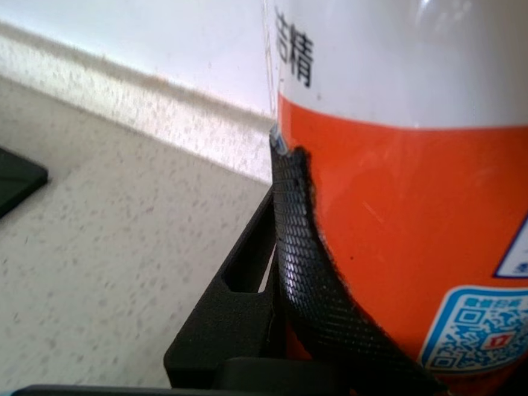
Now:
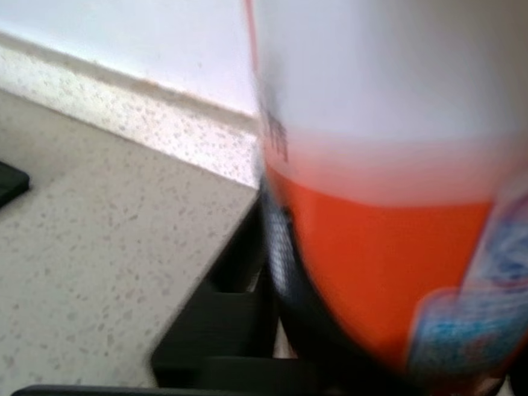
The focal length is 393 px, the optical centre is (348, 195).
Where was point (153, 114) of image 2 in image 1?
[164, 109]
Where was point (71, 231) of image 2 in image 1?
[92, 223]
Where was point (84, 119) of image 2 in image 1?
[92, 110]
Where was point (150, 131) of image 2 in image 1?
[160, 125]
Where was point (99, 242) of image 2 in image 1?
[120, 233]
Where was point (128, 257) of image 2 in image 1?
[148, 248]
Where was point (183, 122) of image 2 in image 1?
[194, 118]
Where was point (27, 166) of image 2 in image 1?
[42, 158]
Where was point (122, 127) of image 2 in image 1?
[131, 120]
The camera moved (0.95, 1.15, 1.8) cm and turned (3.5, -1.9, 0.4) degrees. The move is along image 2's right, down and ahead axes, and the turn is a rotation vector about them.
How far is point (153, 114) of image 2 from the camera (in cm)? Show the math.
Same point in image 1: (164, 109)
Lens distortion: small
With the camera's turn undone = (164, 109) rotated by (-3.5, 1.9, -0.4) degrees = (181, 136)
Disparity in x = 181 - 153 = 28 px
Pixels from centre = 181 - 348 = -167 px
Depth = (focal length * move right - pixels from centre * move ahead) / disparity = (393 * 0.95 - (-167) * 1.8) / 28 = (373.35 - (-300.6)) / 28 = 673.95 / 28 = 24.1 cm
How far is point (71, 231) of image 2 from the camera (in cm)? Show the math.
Same point in image 1: (92, 223)
Lens distortion: small
With the camera's turn undone = (92, 223) rotated by (-3.5, 1.9, -0.4) degrees = (109, 248)
Disparity in x = 109 - 71 = 38 px
Pixels from centre = 109 - 348 = -239 px
Depth = (focal length * move right - pixels from centre * move ahead) / disparity = (393 * 0.95 - (-239) * 1.8) / 38 = (373.35 - (-430.2)) / 38 = 803.55 / 38 = 21.1 cm
